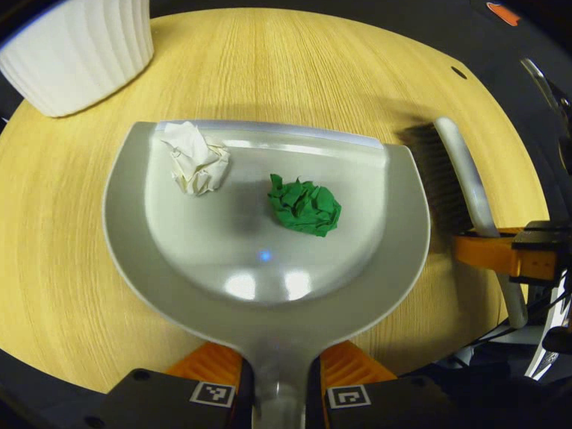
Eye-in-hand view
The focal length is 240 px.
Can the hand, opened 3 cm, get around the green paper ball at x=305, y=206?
No

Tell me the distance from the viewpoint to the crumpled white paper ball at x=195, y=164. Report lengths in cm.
Approx. 14.2 cm

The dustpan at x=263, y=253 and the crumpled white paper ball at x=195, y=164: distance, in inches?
Approx. 3.1 in

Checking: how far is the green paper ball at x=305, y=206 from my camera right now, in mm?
Approx. 148 mm

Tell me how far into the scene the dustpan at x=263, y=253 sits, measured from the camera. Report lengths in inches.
Approx. 6.0 in

